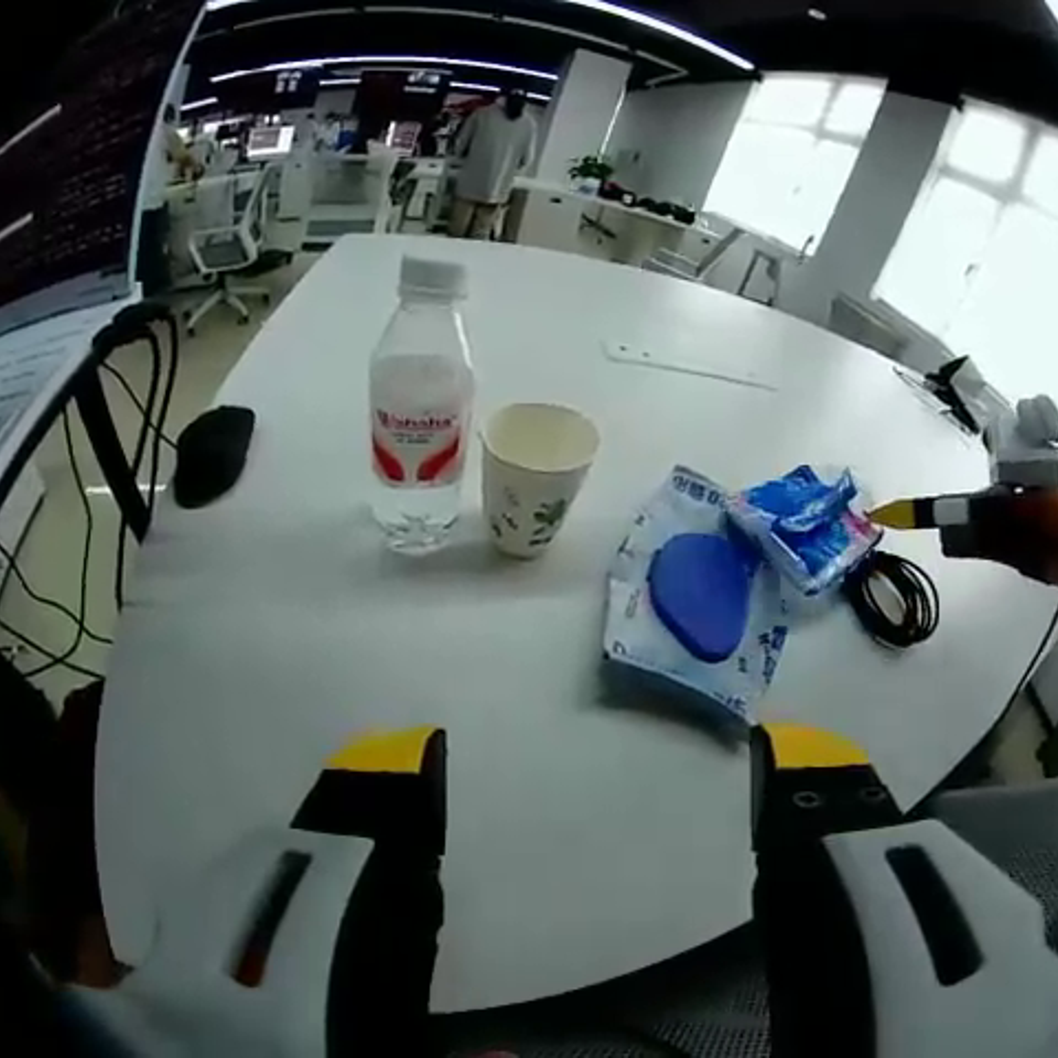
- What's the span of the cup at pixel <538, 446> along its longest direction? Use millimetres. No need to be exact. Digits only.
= 95
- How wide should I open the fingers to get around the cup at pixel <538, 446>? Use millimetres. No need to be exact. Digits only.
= 55
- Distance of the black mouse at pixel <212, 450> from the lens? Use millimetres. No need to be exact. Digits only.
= 246
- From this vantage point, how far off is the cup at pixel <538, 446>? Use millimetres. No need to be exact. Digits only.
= 292
